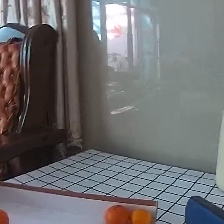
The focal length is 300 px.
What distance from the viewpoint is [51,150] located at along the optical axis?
0.963 meters

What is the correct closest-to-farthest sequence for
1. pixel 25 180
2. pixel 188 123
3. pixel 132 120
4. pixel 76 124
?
pixel 25 180
pixel 188 123
pixel 132 120
pixel 76 124

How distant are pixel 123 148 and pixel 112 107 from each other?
0.132 m

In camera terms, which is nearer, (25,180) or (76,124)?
(25,180)

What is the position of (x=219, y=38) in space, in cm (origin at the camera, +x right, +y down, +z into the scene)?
(27.4, -18.8, 72.7)

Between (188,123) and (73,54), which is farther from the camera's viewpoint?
(73,54)

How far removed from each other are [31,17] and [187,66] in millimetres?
549

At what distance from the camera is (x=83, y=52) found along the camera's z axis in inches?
38.71

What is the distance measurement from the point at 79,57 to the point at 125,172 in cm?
42.8

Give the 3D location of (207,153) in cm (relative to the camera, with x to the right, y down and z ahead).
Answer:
(25.6, 10.9, 78.1)

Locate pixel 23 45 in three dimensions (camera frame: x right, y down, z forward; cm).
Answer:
(-27.0, -20.8, 89.4)

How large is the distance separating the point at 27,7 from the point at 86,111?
42.0cm

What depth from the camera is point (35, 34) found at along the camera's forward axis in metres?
0.888

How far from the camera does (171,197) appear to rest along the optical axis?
619 millimetres

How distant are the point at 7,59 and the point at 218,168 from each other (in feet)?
2.322

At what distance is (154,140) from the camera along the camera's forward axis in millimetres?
871

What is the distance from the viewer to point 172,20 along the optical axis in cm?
79.5

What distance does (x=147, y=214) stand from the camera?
495 millimetres

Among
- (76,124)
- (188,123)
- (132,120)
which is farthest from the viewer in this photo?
(76,124)

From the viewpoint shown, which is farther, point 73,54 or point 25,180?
point 73,54

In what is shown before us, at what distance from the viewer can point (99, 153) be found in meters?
0.924

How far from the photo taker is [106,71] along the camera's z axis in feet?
3.088

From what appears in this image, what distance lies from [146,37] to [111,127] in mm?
298
